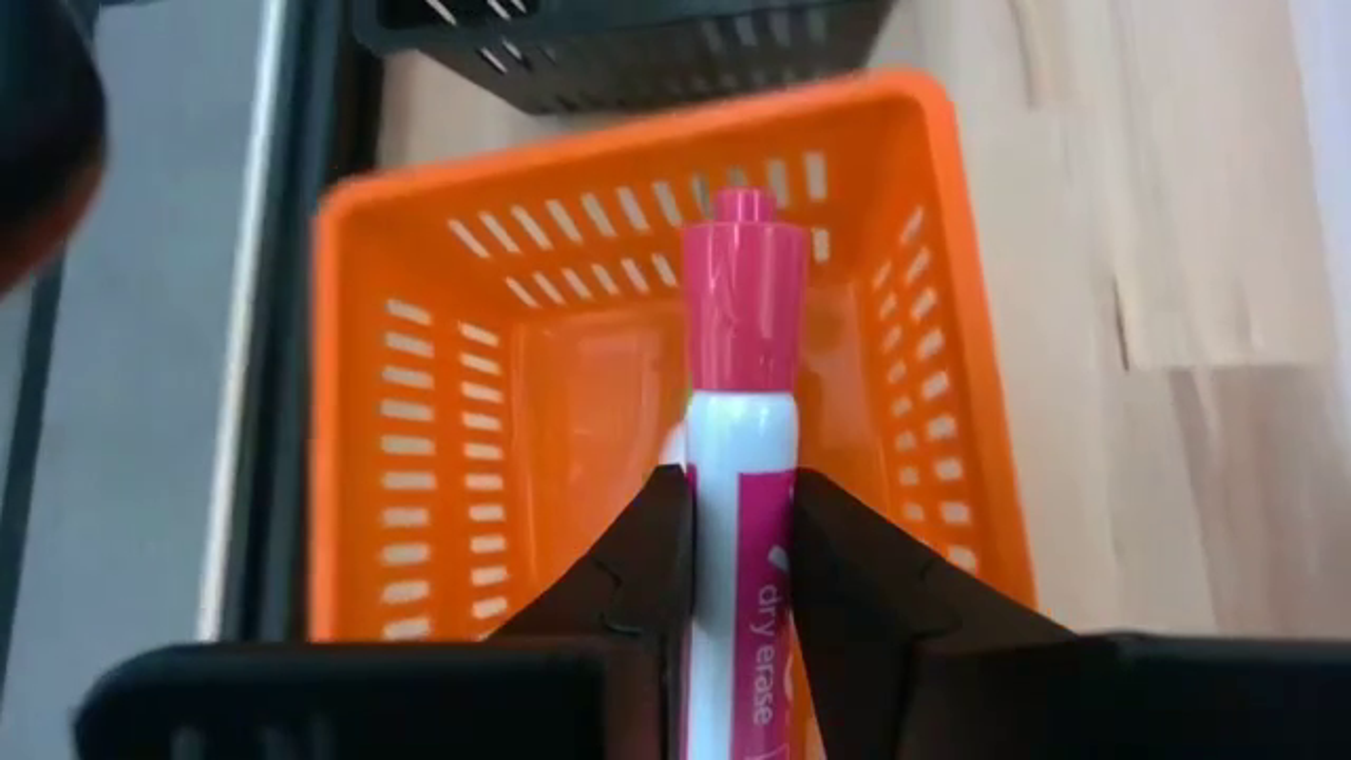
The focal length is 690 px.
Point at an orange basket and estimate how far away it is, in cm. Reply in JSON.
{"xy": [423, 423], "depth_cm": 14.0}
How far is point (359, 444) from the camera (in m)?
0.12
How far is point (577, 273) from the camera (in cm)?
15.4
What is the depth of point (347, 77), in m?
0.19
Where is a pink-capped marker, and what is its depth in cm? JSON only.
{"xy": [737, 402], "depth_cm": 9.2}
